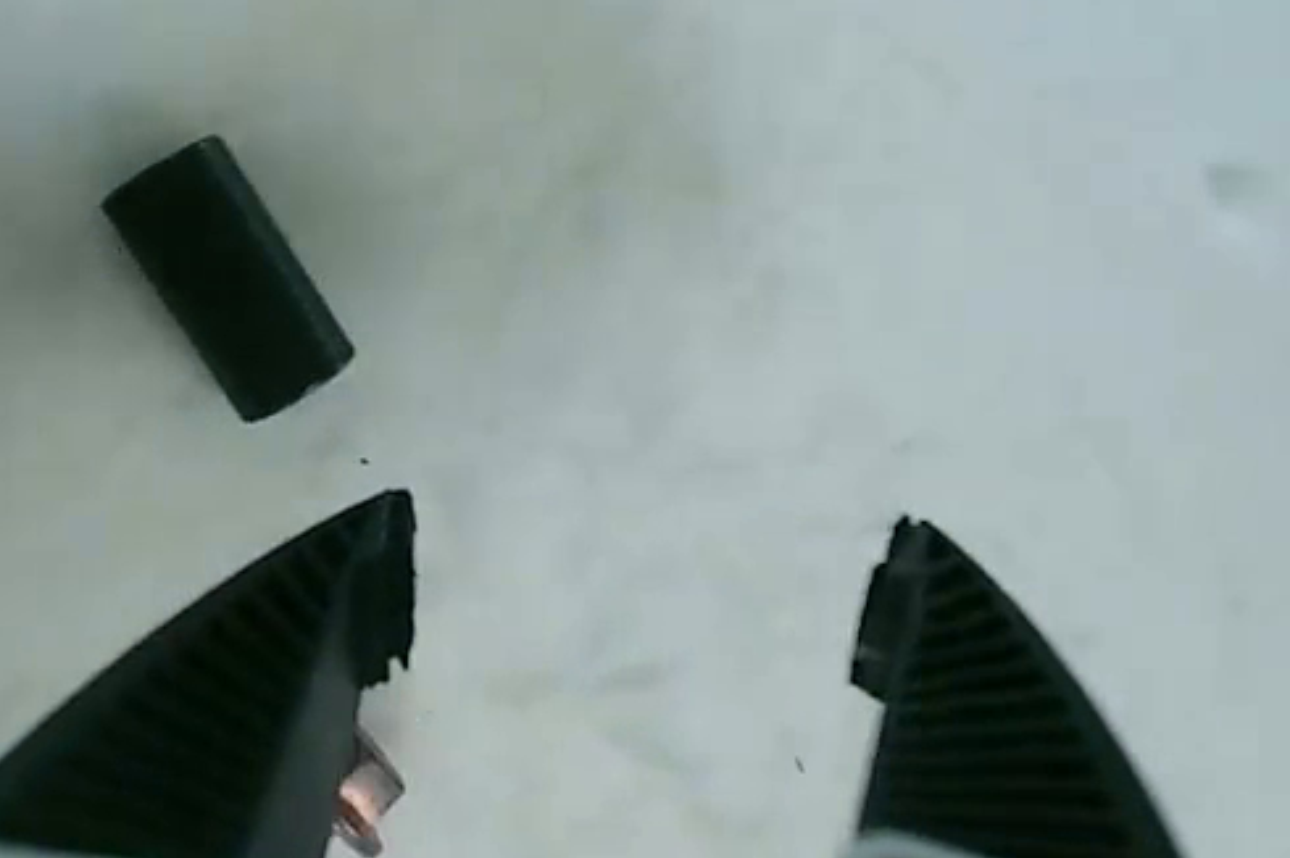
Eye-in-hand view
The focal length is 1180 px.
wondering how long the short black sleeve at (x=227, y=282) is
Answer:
3.5cm
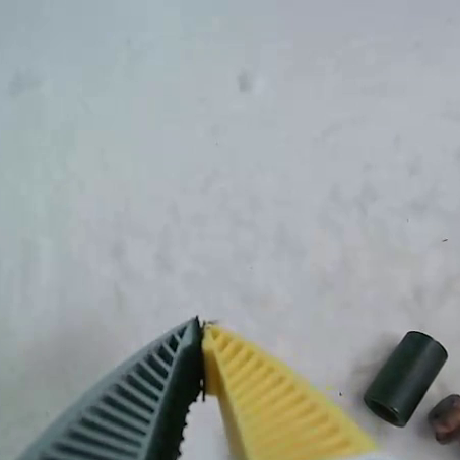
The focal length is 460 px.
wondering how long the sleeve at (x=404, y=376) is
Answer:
3.8cm
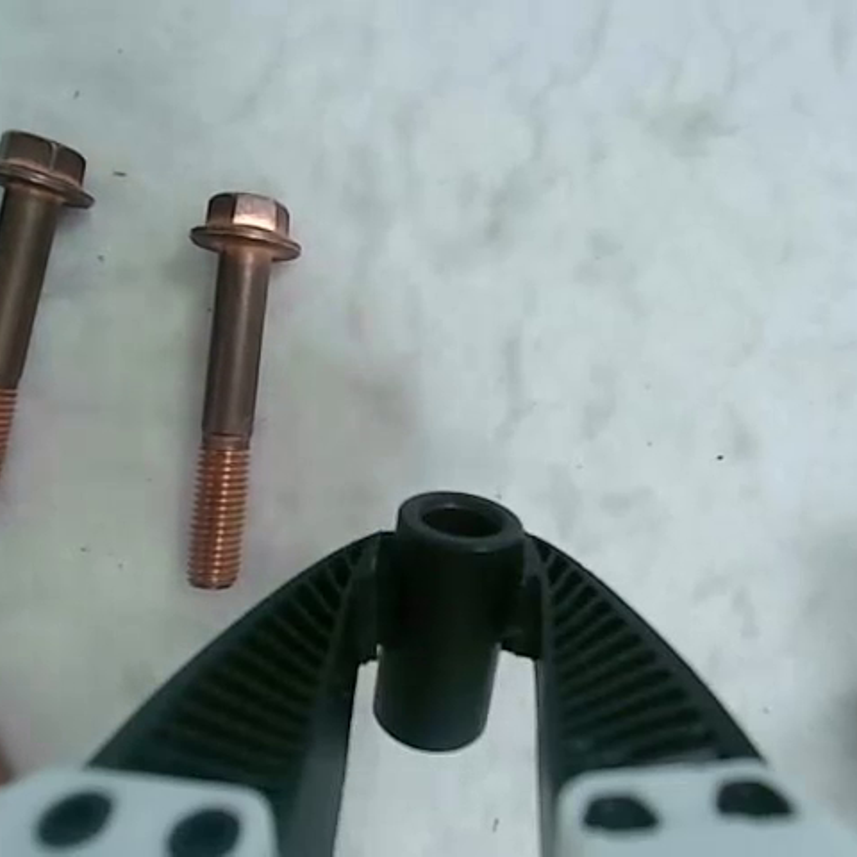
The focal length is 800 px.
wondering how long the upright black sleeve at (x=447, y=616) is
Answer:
4.0cm
